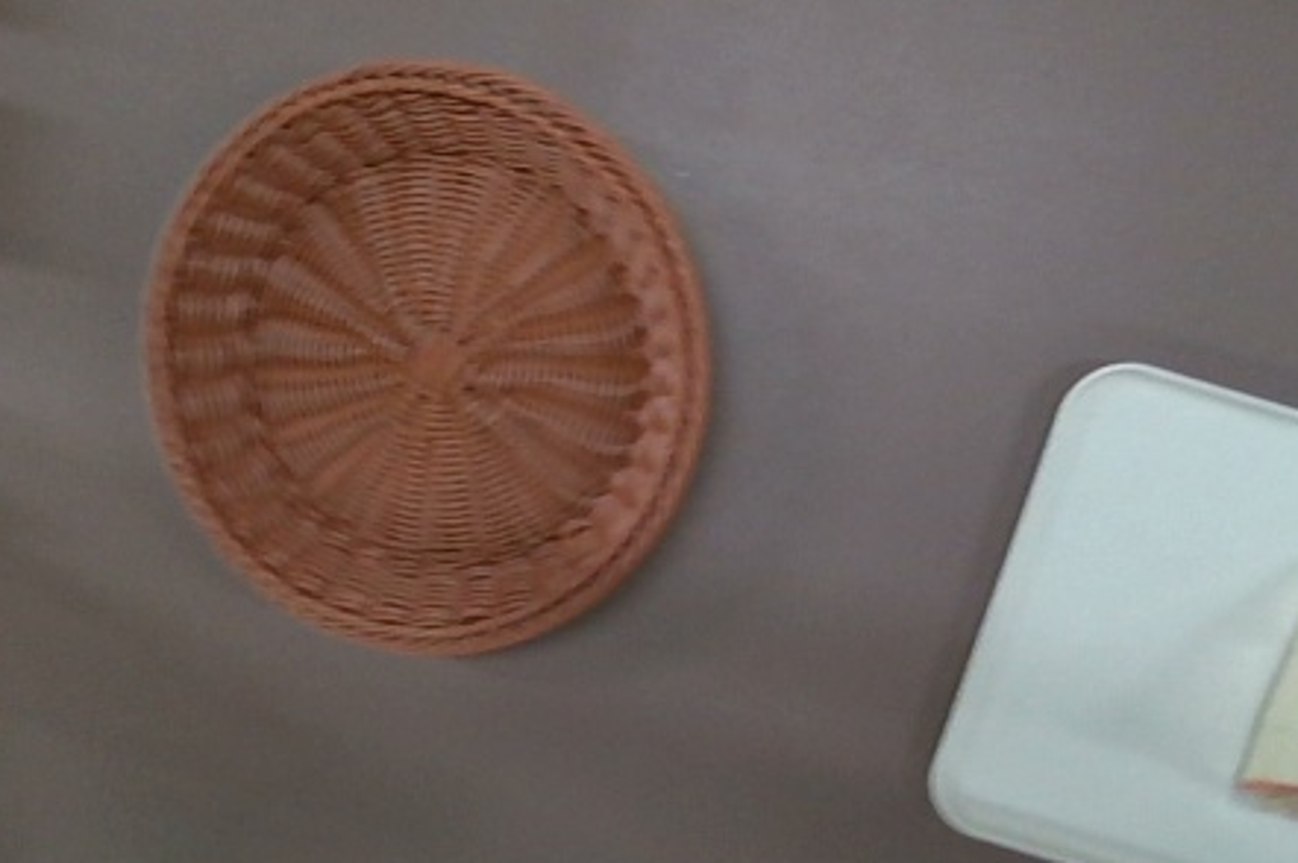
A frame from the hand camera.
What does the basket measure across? ~0.291 m
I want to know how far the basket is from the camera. ~0.609 m
